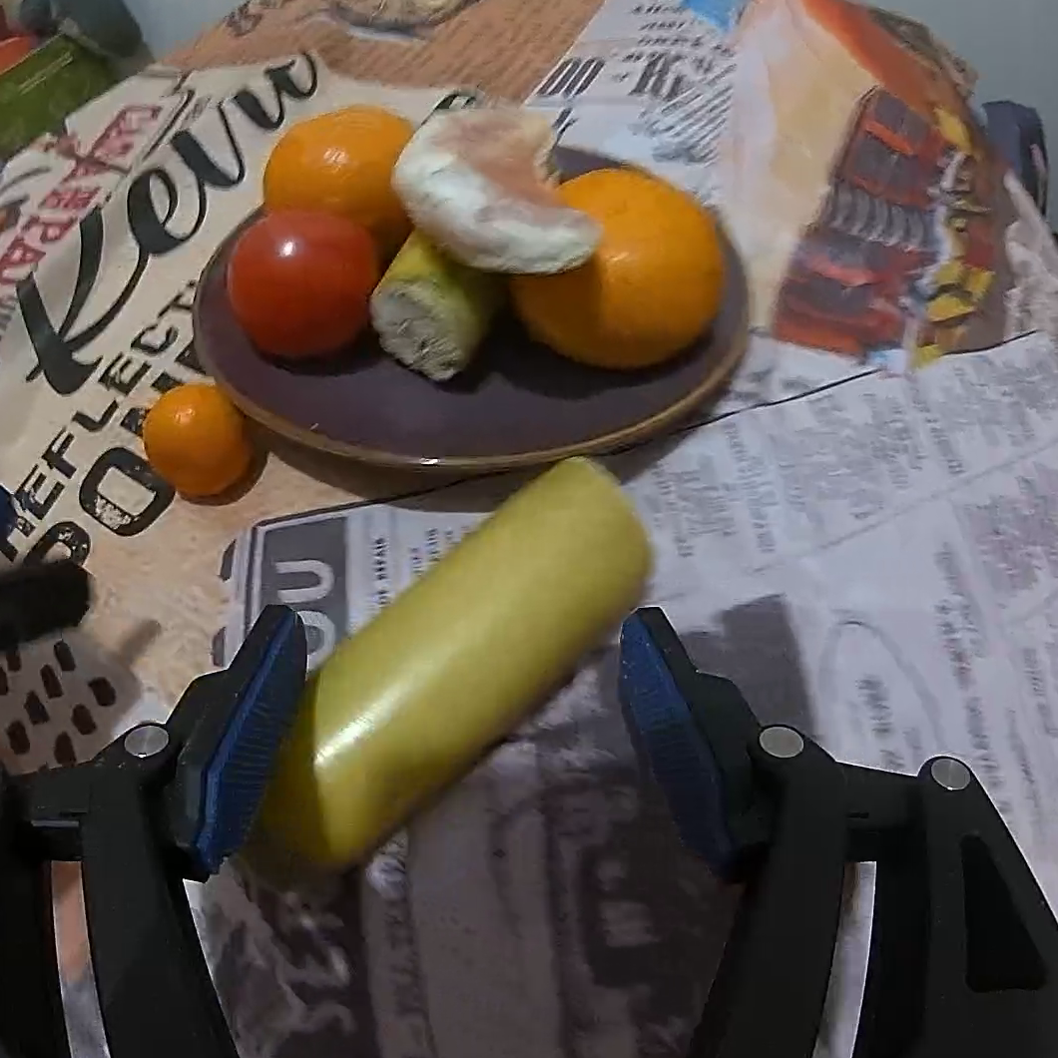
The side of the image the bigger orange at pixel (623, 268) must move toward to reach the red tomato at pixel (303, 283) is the left.
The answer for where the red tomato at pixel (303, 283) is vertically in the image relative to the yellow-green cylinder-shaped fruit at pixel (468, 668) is up.
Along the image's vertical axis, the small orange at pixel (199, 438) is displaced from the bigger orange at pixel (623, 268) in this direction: down.
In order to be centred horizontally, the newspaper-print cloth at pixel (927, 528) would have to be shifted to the left.
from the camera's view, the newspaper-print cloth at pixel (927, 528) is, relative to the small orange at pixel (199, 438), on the right.
